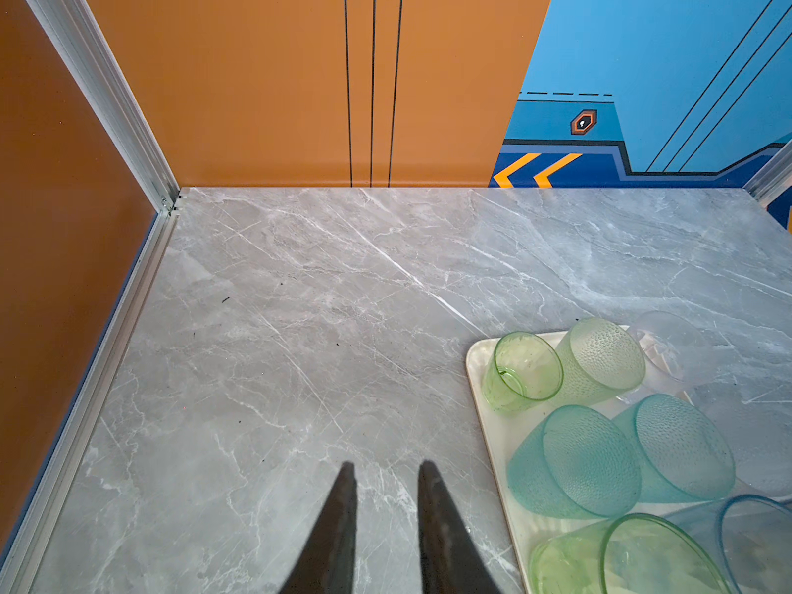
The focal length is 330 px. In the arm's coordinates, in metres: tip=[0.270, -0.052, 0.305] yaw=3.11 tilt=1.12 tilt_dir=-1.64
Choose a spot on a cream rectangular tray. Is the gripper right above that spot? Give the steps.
Cream rectangular tray: at (507, 429)
Where the gripper would land: (364, 542)
Error right in the image ≈ 0.164 m
Error up in the image ≈ 0.098 m
Image right, in the arm's axes = (cos(yaw), sin(yaw)) = (cos(3.11), sin(3.11)) = (-1.000, 0.032)
Image up, in the arm's axes = (-sin(yaw), cos(yaw)) = (-0.032, -1.000)
Move = error right × image right + error up × image up = 0.164 × (-1.000, 0.032) + 0.098 × (-0.032, -1.000) = (-0.167, -0.093) m
Target = tip + move = (0.270, -0.052) + (-0.167, -0.093) = (0.103, -0.145) m
Length of the move = √((-0.167)² + (-0.093)²) = 0.191 m
Lined up (within 0.02 m)? 0.191 ≥ 0.02, so no
